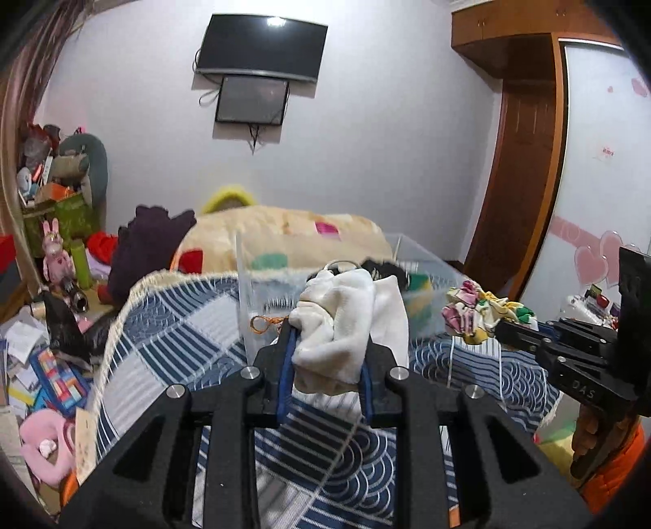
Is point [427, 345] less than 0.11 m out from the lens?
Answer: No
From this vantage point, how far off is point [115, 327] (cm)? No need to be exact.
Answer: 23 cm
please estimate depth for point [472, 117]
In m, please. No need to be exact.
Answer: 1.66 m
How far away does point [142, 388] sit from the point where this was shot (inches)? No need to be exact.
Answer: 6 in
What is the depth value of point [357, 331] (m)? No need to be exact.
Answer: 0.10 m
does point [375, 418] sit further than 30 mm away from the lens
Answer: Yes
